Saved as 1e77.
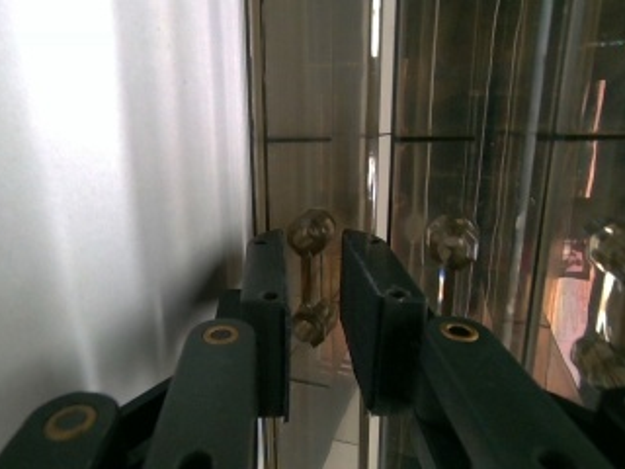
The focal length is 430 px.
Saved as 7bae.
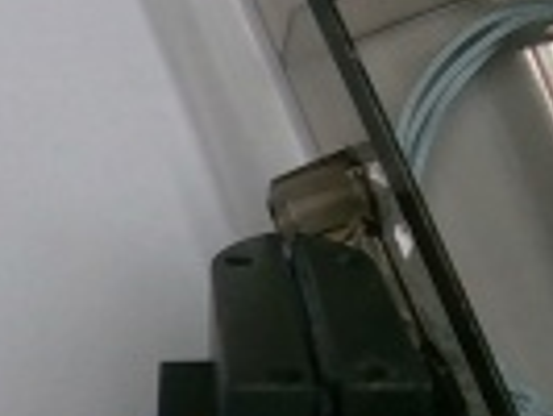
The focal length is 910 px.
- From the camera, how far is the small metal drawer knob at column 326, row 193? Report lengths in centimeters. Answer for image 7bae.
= 10.4
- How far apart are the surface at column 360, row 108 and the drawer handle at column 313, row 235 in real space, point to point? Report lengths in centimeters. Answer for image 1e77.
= 2.9
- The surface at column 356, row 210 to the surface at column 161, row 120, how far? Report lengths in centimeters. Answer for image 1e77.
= 4.6
